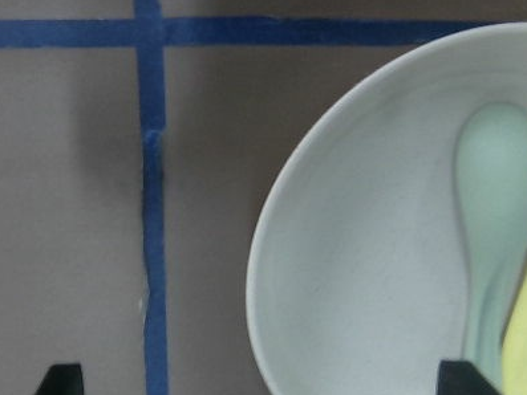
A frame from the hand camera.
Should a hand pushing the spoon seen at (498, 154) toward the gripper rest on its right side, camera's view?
yes
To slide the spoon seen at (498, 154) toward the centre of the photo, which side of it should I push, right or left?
right
